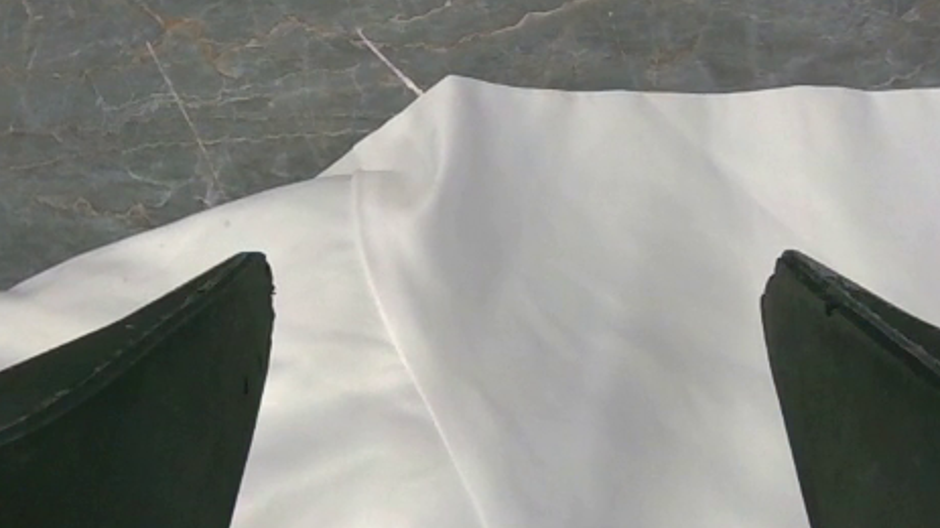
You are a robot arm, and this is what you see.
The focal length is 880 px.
From the look of it, the fabric at (520, 466) is 0.271m from the camera.
